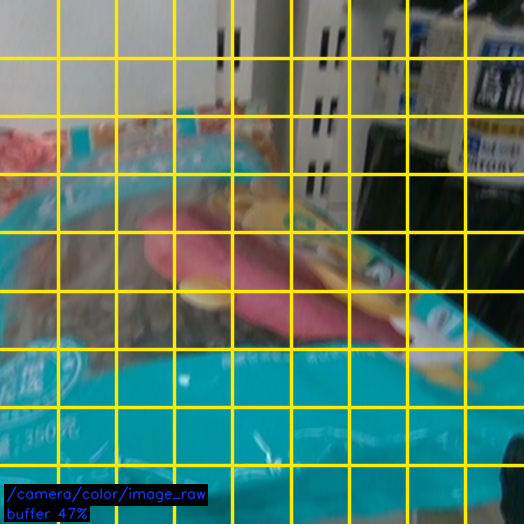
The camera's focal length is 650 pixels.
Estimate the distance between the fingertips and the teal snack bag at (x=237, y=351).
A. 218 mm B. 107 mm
B. 107 mm
